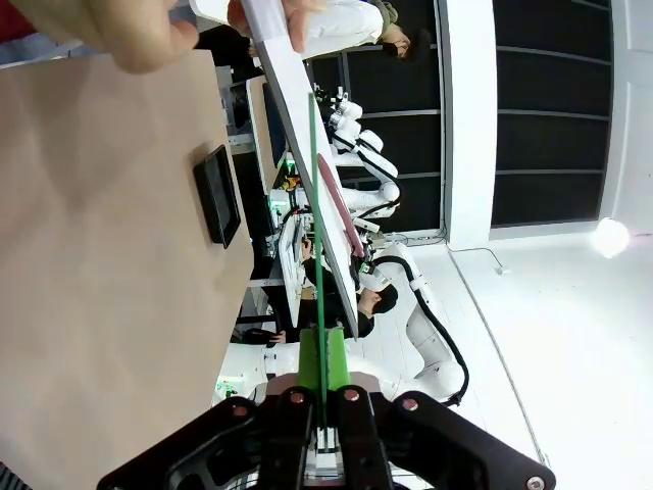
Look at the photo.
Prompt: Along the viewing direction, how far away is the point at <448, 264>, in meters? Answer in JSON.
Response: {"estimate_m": 4.911}

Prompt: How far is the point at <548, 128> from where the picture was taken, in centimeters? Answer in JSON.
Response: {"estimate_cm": 440.6}

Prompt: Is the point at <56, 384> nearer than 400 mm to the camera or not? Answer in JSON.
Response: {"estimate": true}

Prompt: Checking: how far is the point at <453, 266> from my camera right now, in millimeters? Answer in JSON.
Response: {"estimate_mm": 4860}

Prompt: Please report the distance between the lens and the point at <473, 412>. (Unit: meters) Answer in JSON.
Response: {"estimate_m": 2.876}

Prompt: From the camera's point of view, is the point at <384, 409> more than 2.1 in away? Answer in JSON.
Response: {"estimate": true}

